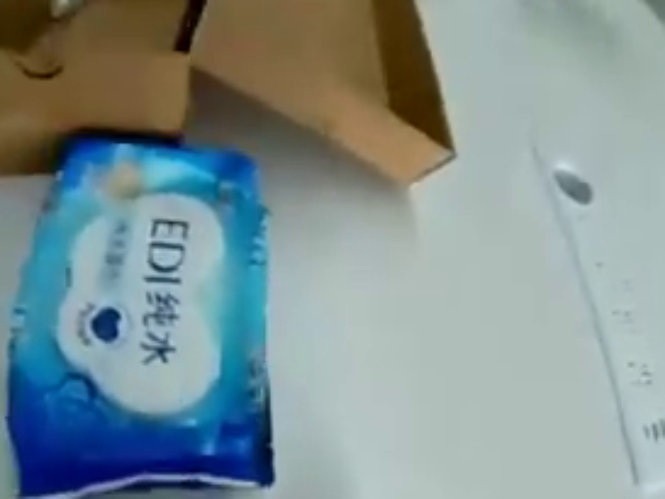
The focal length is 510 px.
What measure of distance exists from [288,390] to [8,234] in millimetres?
183

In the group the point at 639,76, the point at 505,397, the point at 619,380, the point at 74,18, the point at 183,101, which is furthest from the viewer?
the point at 639,76

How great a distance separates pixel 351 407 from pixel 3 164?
0.25 m

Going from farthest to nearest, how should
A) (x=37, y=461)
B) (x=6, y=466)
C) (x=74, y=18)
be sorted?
(x=74, y=18)
(x=6, y=466)
(x=37, y=461)

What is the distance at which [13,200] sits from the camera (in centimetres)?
26.4

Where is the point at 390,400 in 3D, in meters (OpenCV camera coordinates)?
(0.030, 0.078, 0.257)

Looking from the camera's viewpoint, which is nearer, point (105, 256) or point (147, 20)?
point (105, 256)

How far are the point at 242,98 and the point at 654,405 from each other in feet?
1.21

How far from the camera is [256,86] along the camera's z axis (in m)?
0.25

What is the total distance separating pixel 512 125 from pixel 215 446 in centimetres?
37.1

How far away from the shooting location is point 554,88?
1.644 ft

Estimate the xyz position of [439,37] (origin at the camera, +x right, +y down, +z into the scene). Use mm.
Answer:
(103, -218, 481)

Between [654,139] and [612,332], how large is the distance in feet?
1.10

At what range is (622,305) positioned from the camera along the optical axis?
349 millimetres

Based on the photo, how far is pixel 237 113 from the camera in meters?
0.34

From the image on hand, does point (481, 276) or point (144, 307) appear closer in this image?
point (144, 307)

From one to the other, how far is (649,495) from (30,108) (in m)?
0.44

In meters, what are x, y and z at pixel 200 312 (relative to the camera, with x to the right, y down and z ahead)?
(-0.058, 0.027, 0.219)

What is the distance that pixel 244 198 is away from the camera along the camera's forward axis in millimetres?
262

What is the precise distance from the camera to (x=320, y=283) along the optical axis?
28.6 cm

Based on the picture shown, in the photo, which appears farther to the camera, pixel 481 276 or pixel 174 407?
pixel 481 276

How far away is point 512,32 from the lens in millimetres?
548

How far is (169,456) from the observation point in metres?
0.17
